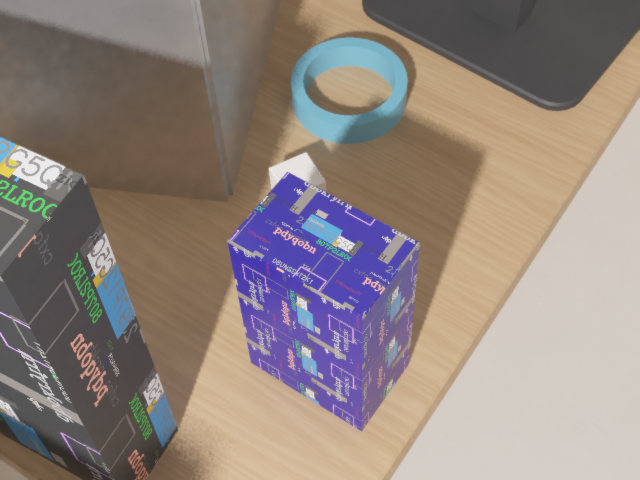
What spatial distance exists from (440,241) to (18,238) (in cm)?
40.9

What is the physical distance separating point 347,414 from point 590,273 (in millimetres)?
1068

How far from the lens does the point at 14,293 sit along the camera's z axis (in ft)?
1.489

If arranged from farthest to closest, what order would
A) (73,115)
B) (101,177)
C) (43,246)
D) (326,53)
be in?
(326,53), (101,177), (73,115), (43,246)

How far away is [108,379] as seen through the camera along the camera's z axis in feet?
1.893

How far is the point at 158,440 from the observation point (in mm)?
685

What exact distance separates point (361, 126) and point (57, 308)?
1.281 ft

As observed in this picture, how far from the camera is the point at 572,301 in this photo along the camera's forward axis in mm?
1651

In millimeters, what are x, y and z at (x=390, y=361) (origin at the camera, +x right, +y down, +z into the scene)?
(46, 80, 680)

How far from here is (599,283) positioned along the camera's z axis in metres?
1.668

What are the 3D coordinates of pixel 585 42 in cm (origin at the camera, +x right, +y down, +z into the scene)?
(22.8, -16.9, 88.6)

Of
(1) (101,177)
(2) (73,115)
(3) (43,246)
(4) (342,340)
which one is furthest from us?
(1) (101,177)

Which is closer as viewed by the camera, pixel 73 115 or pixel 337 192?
pixel 73 115

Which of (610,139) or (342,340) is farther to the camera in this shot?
(610,139)

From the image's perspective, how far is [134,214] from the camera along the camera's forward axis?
813 millimetres

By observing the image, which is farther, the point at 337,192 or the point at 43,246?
the point at 337,192

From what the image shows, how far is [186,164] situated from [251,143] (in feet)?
0.272

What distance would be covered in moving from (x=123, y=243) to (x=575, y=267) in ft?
3.459

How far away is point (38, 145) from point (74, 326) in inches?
12.32

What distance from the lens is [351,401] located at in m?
0.676

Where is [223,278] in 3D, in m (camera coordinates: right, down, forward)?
(-0.073, 0.029, 0.779)

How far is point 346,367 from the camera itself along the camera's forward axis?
639mm

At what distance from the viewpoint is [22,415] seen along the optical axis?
0.633 meters
